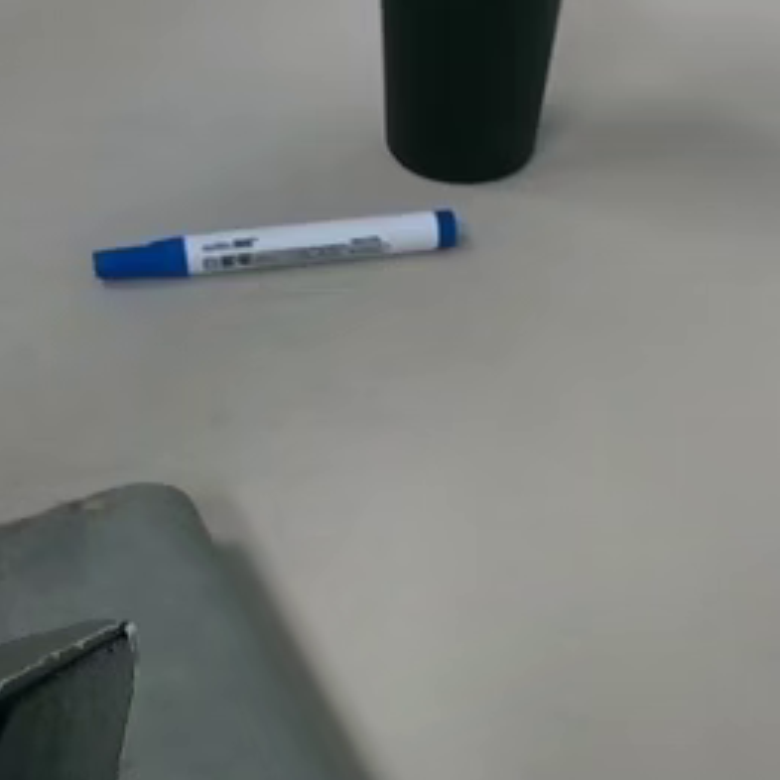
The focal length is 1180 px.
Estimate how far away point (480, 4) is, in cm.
39.9
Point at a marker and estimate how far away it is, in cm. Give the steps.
Position in the image: (373, 236)
Edge pixels: (93, 265), (458, 228)
Size in the image = √((458 - 93)² + (265 - 228)²) = 367 px
Physical size ≈ 12.5 cm
Depth = focal length · physical size / size in the image = 1180 · 12.5 / 367 = 40.2 cm
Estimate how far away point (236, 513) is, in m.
0.324
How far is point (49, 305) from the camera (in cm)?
38.8
